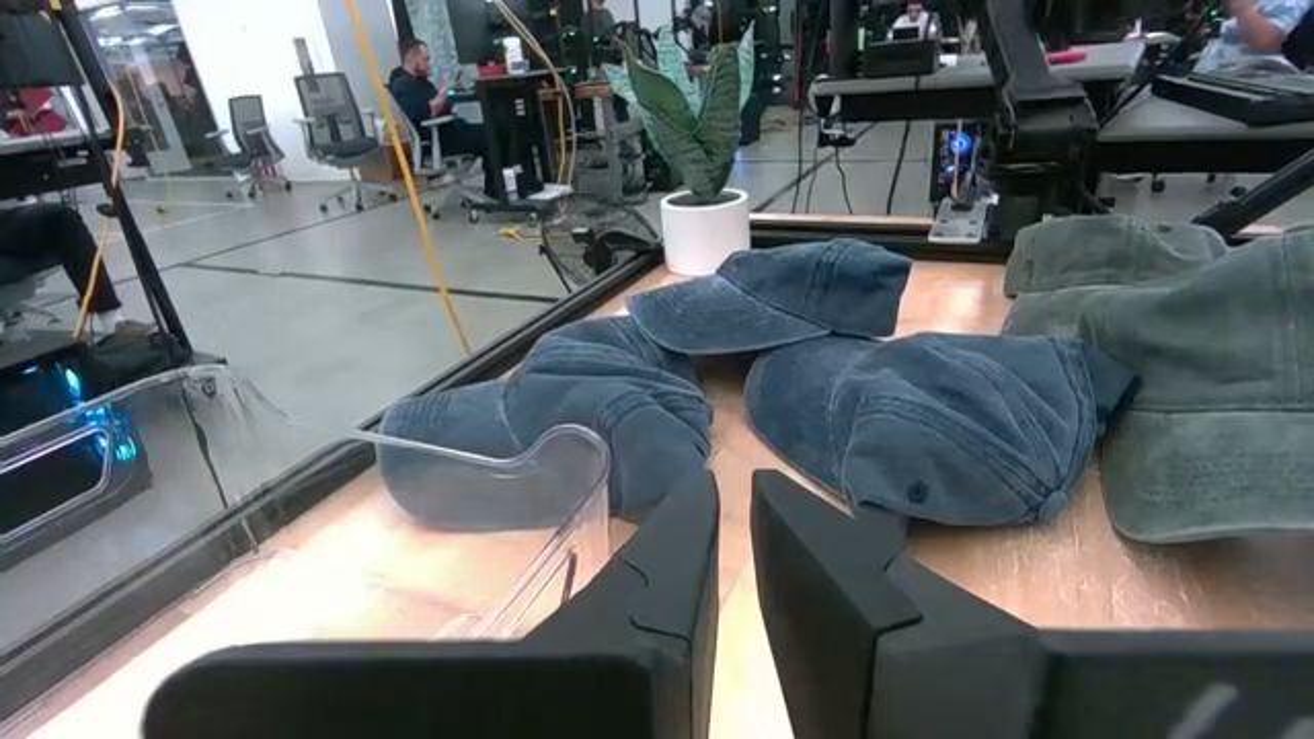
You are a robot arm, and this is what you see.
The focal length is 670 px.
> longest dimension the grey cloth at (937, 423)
Approx. 7.3 inches.
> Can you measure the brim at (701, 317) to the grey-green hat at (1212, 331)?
Approx. 11.1 inches.
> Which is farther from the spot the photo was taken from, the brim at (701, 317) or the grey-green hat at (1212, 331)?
The brim.
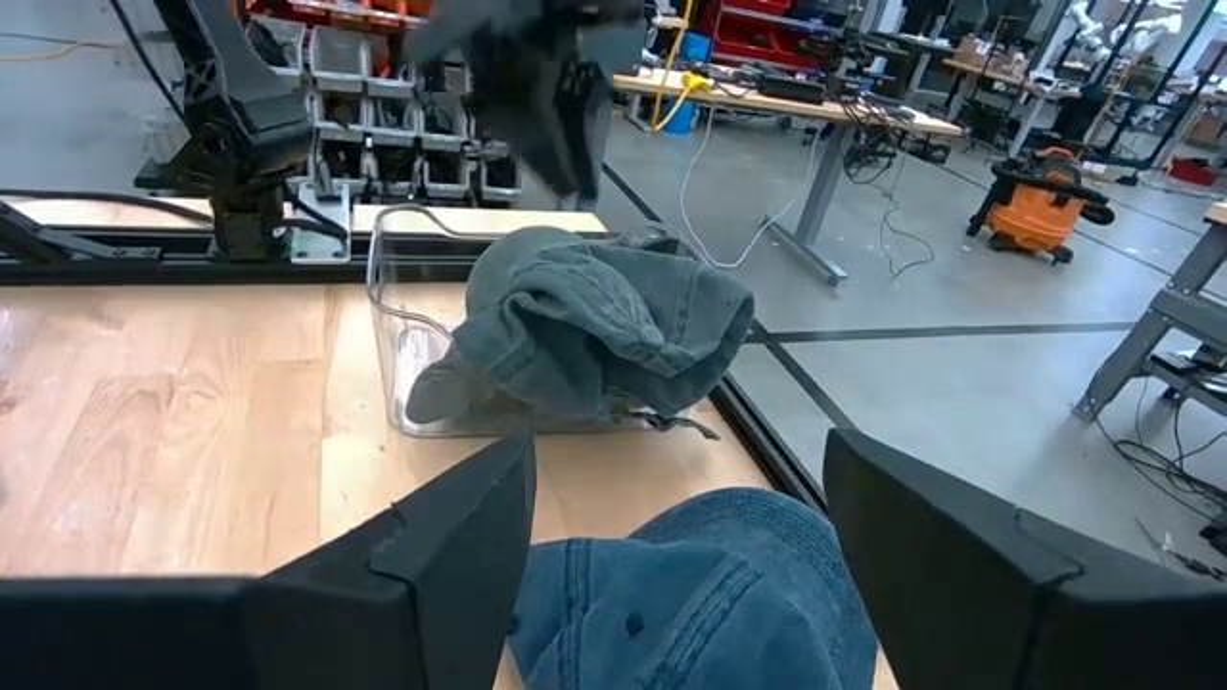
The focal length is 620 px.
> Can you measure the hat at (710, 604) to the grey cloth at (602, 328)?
Approx. 6.6 inches.
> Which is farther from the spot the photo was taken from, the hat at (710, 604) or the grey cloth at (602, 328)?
The grey cloth.
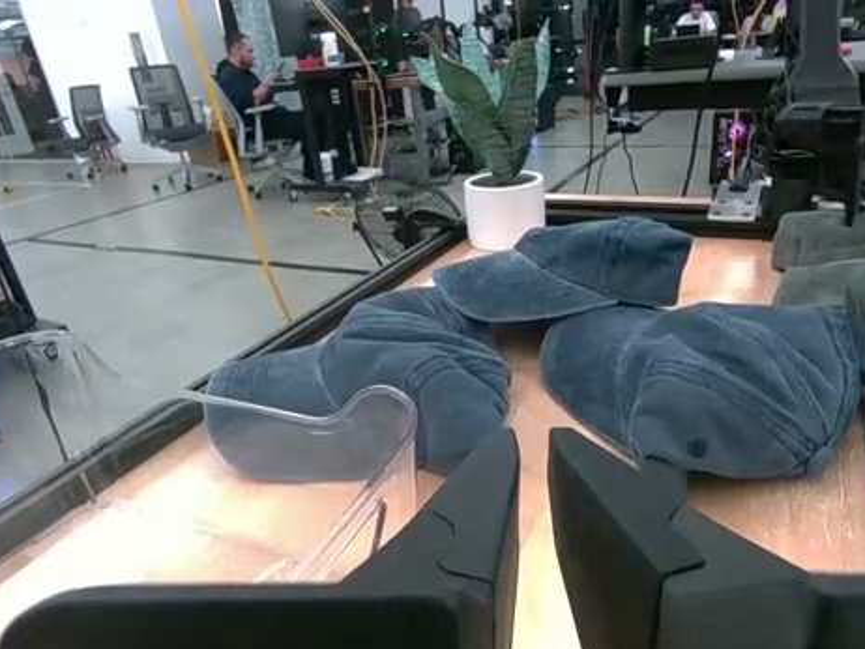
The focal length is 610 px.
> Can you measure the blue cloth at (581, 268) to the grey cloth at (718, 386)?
Approx. 6.8 inches.
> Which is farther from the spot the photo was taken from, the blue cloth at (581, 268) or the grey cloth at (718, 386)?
The blue cloth.
